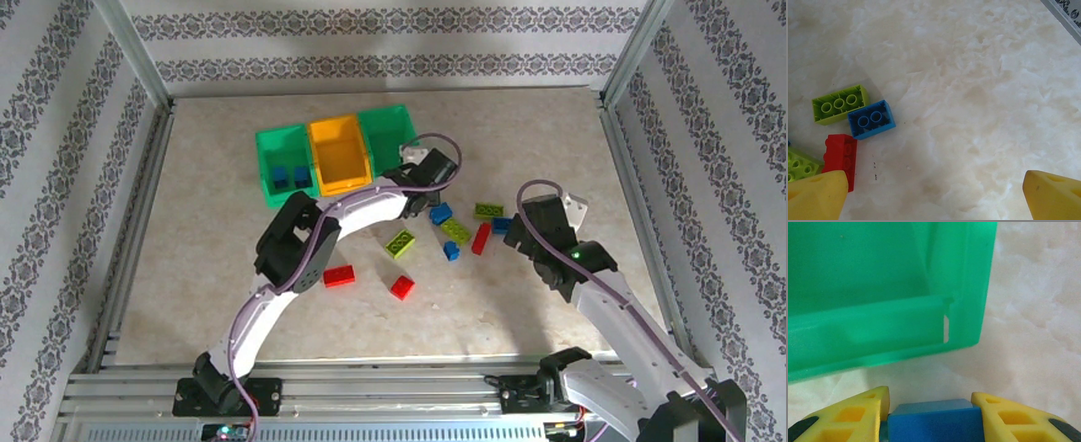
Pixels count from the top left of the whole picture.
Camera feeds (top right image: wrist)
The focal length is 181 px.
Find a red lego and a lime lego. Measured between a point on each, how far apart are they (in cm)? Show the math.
Red lego: pixel (841, 158), depth ~ 19.2 cm
Lime lego: pixel (839, 103), depth ~ 22.6 cm
Difference in the image plane ~ 6.3 cm
Depth difference = 22.6 - 19.2 = 3.4 cm
Distance = sqrt(difference in the image plane**2 + depth difference**2) = sqrt(6.3**2 + 3.4**2) = 7.2 cm
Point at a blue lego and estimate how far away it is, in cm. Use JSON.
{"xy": [871, 119], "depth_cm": 21.1}
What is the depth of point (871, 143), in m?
0.226
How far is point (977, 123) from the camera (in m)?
0.227
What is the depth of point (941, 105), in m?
0.235
